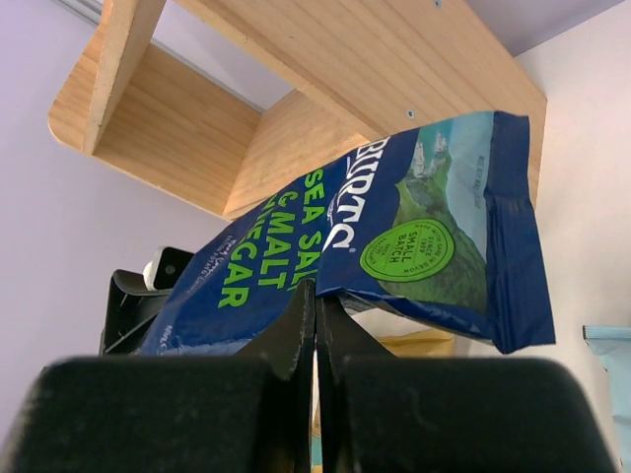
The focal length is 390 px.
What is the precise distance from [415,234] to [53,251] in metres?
0.676

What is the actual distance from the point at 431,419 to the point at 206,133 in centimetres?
64.6

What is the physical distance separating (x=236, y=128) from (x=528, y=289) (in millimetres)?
608

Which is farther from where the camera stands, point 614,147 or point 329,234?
point 614,147

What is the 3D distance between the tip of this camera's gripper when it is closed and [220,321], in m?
0.044

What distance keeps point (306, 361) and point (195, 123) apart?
1.985 feet

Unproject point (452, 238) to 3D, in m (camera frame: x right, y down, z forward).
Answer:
(0.042, -0.001, 0.123)

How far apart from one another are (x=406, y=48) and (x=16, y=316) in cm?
66.2

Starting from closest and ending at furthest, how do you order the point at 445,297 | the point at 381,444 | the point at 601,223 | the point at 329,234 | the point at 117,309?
the point at 381,444
the point at 445,297
the point at 329,234
the point at 117,309
the point at 601,223

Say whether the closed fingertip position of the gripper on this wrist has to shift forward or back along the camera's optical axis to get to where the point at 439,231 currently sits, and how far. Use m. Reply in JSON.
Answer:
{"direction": "back", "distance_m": 0.023}

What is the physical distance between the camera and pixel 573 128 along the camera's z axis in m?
0.428

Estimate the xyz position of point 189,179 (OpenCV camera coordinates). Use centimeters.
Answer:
(-20.1, -9.4, 59.7)

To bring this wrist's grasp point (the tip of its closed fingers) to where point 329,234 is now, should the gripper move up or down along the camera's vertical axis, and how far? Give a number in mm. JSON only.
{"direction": "up", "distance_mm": 22}

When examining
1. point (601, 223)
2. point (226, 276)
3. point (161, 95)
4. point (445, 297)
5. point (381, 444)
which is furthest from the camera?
point (161, 95)

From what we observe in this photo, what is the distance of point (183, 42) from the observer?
0.689m

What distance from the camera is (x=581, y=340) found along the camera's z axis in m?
0.339

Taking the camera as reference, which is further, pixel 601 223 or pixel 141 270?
pixel 141 270

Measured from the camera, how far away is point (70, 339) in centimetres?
62.1

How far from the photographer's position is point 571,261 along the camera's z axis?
373 mm

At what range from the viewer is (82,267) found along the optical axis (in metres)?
0.641

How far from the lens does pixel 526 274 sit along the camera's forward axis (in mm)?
116

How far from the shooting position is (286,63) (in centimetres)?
25.5

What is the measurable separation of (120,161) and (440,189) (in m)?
0.526

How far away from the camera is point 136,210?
27.46 inches

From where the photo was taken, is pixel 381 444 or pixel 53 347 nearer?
pixel 381 444

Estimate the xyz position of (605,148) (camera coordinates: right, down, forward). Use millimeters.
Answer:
(292, -94, 389)

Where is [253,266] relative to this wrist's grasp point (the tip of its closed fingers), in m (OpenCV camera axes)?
(-0.028, -0.008, 0.026)
